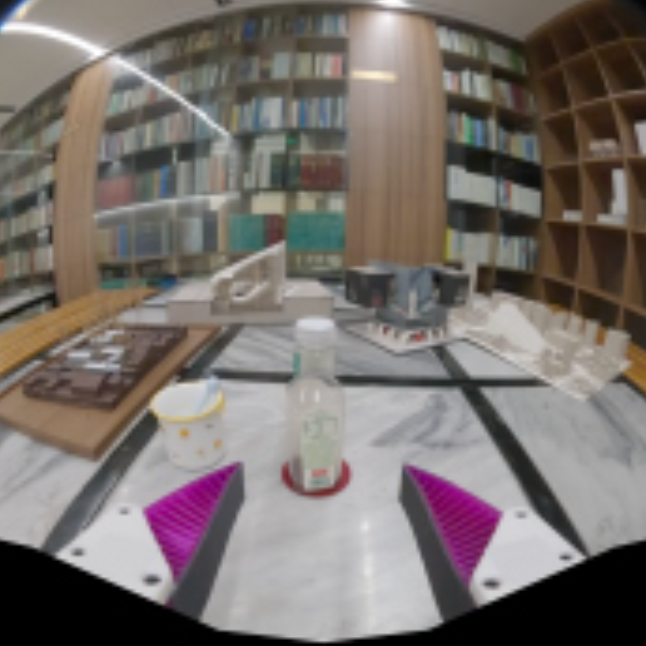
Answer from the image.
Looking through the camera, point (208, 234) is about 2.4 m away.
Along the depth axis, point (587, 306) lies beyond point (253, 264) by 0.8 m.
The photo places point (516, 302) at a depth of 1.2 m.
In this image, the depth of point (249, 193) is roughly 2.3 m.
The distance between the lens and point (599, 276) is 1.8 m.
